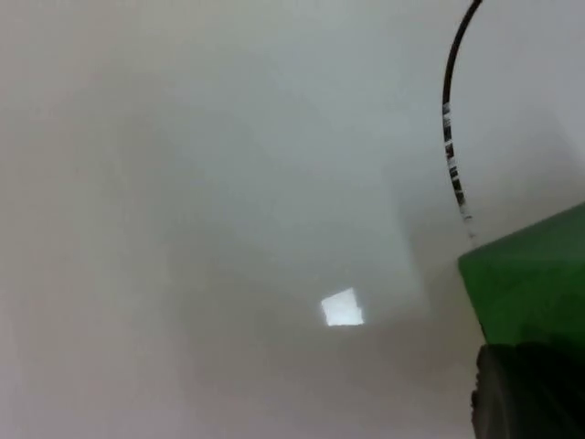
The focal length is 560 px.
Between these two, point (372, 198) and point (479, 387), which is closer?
point (479, 387)

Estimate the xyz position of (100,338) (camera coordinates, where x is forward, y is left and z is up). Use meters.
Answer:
(0.130, 0.045, -0.025)

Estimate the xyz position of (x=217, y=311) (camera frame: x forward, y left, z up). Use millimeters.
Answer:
(136, 19, -20)

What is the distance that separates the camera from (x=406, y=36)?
15.2 cm

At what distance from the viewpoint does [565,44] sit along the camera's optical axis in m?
0.16

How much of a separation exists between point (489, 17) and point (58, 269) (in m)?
0.13

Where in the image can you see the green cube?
(530,278)

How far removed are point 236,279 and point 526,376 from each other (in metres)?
0.07

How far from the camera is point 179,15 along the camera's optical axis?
0.460 ft

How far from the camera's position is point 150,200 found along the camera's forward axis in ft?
0.44

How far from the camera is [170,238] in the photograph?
0.14m

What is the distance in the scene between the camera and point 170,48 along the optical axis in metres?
0.14

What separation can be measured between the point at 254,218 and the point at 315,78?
0.04 meters

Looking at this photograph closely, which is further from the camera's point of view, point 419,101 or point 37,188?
point 419,101

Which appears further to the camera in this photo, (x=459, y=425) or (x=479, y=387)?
(x=459, y=425)

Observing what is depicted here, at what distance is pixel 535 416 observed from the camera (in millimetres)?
87

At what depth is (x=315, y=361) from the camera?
0.458 feet
